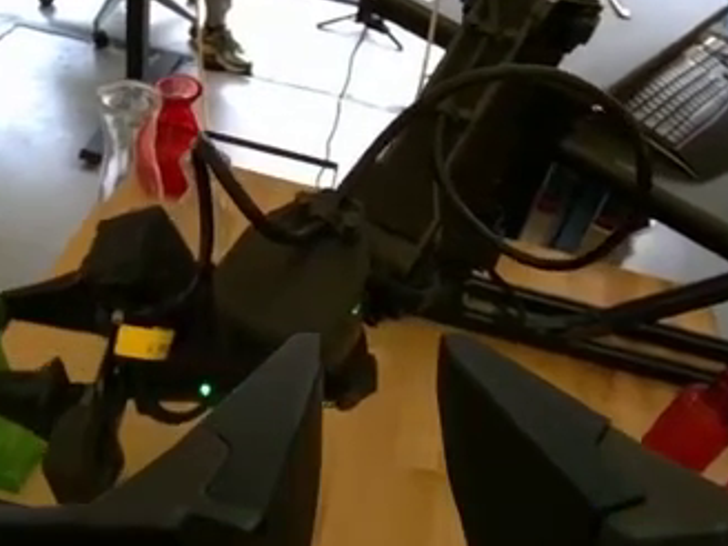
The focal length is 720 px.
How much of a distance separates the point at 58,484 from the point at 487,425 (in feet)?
0.896

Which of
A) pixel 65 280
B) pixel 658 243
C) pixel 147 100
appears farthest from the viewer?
pixel 658 243

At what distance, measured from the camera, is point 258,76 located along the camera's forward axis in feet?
9.186

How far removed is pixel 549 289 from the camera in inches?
35.07

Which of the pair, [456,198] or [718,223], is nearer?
[456,198]

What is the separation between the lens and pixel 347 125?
267.3 cm

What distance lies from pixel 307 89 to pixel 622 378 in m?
2.216

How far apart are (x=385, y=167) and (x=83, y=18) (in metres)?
2.864

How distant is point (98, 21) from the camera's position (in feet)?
8.997

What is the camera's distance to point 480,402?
0.286ft

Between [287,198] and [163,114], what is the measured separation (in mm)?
150

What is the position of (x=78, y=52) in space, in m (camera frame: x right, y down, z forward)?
(-1.102, -0.851, 2.652)

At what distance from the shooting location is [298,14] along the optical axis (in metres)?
3.252

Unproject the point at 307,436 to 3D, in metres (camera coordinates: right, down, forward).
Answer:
(-0.006, 0.018, 0.079)

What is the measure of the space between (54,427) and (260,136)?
228.7cm

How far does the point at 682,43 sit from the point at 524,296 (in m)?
0.640

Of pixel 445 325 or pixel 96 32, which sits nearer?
pixel 445 325

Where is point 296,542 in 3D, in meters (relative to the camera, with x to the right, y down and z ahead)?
(-0.007, 0.028, 0.077)

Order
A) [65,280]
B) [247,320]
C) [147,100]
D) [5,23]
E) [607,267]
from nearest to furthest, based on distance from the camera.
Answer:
[247,320] < [65,280] < [147,100] < [607,267] < [5,23]

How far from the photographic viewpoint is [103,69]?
2.599 metres

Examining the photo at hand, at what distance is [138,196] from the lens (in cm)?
64.2

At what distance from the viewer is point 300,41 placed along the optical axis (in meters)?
3.080
